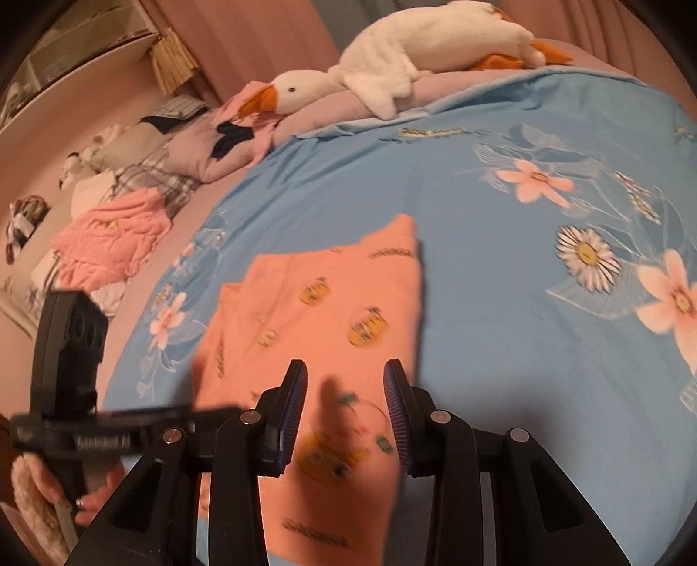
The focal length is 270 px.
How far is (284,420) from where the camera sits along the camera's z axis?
7.8 centimetres

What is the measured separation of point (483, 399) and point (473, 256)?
0.112m

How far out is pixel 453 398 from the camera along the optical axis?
13.8 cm

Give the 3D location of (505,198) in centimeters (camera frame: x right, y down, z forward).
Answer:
(15.6, -10.0, 22.0)

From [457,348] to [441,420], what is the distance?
0.292 feet

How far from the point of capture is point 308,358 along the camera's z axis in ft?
0.517

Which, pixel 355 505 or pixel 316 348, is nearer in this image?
pixel 355 505

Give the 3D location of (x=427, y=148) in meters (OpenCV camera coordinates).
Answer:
(0.115, -0.218, 0.332)

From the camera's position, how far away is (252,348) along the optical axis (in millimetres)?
181

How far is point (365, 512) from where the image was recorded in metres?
0.095

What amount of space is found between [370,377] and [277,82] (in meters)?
0.758

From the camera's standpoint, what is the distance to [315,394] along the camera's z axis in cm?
13.9

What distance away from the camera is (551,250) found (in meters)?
0.167

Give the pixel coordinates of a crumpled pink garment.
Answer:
(109, 235)

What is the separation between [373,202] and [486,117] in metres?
0.287

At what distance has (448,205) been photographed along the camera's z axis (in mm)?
241

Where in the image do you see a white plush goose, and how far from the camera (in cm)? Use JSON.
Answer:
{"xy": [392, 74], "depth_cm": 39.5}

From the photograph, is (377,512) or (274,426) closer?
(274,426)
